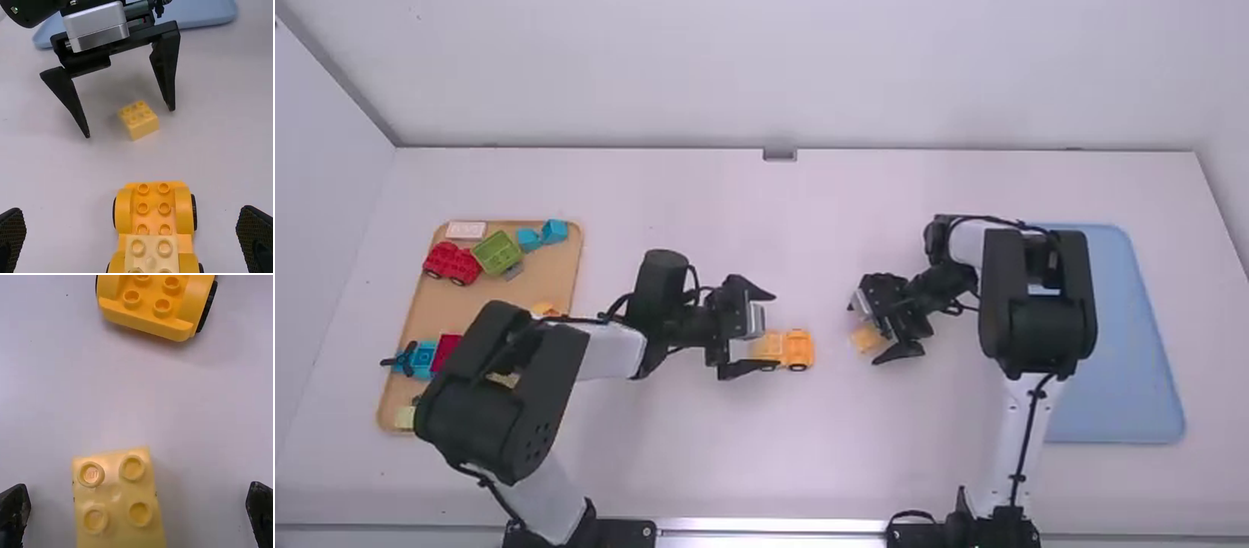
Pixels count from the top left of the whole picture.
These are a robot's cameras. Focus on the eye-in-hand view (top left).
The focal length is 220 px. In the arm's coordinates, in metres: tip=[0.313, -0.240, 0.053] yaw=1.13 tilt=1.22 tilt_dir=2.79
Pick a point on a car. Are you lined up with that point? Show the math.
Car: pixel (155, 209)
Going straight down, the gripper lands at: (151, 253)
Offset right in the image ≈ 0.002 m
Offset up in the image ≈ 0.035 m
Image right, in the arm's axes = (cos(yaw), sin(yaw)) = (cos(1.13), sin(1.13)) = (0.427, 0.904)
Image up, in the arm's axes = (-sin(yaw), cos(yaw)) = (-0.904, 0.427)
Move = offset right × image right + offset up × image up = 0.002 × (0.427, 0.904) + 0.035 × (-0.904, 0.427) = (-0.031, 0.017) m
New position = tip + move = (0.313, -0.240) + (-0.031, 0.017) = (0.282, -0.223) m
Length of the move = √((-0.031)² + 0.017²) = 0.035 m
Lined up (within 0.02 m)? 0.035 ≥ 0.02, so no
